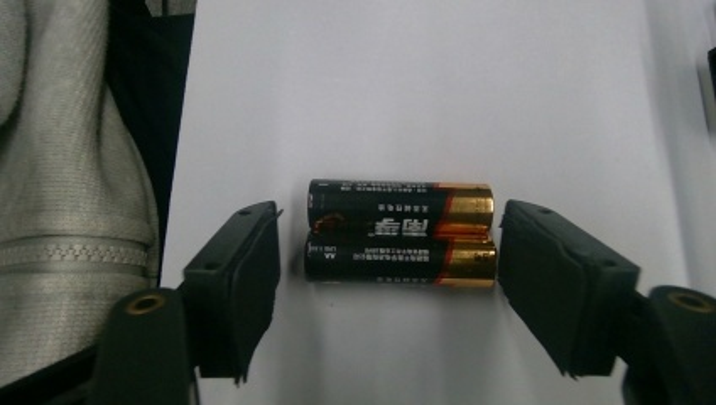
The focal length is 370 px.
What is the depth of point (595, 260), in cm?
6.2
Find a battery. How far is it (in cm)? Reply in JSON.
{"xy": [453, 262], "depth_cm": 9.3}
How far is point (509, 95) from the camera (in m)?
0.117
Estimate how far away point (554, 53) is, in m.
0.120
